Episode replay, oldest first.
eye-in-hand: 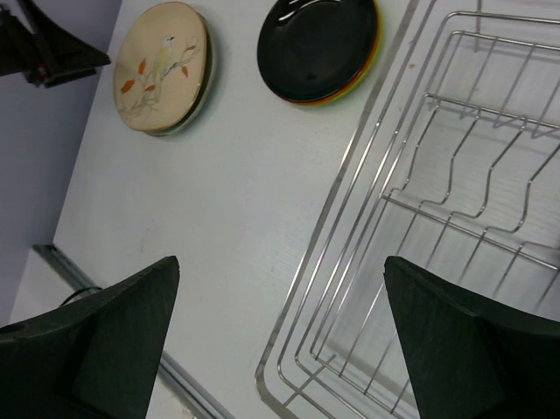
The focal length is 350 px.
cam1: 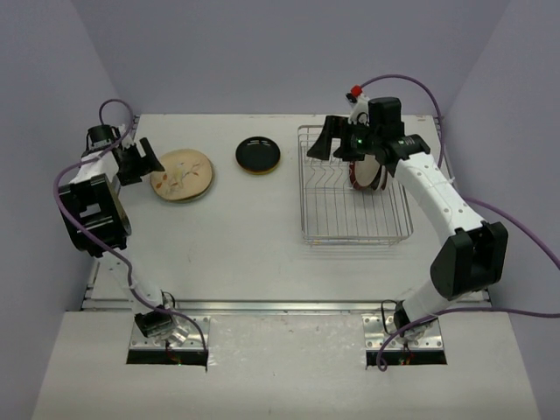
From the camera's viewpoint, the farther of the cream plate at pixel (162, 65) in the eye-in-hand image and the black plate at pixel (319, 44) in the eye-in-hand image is the cream plate.
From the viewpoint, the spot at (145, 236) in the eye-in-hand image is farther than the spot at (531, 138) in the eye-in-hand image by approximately 25.7 cm.
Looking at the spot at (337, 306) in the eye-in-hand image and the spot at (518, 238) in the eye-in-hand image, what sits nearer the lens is the spot at (518, 238) in the eye-in-hand image.
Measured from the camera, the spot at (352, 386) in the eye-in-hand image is 37.9 cm away.
